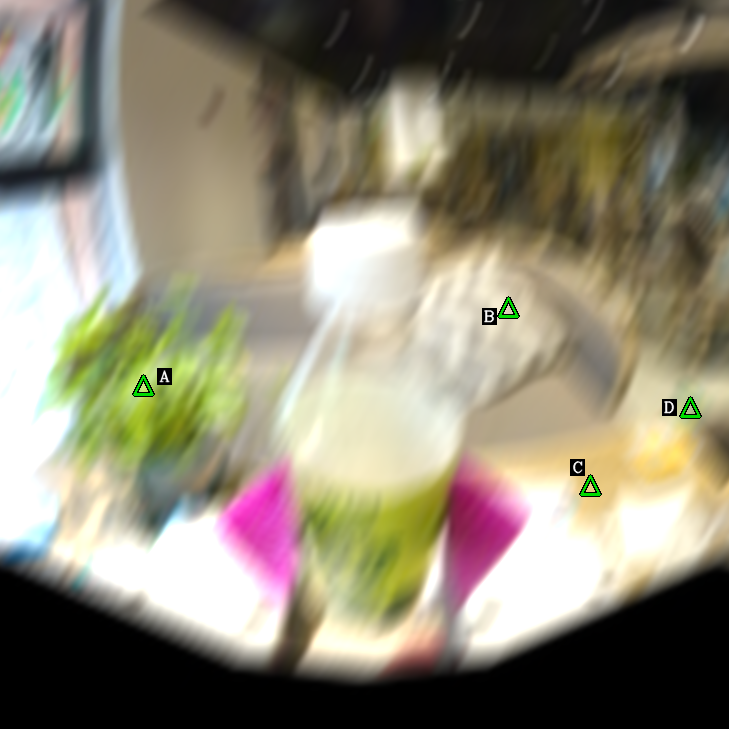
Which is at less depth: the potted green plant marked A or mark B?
potted green plant marked A
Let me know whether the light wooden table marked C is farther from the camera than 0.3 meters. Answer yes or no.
yes
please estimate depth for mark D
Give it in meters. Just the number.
1.53
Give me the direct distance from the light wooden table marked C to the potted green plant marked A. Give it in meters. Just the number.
0.57
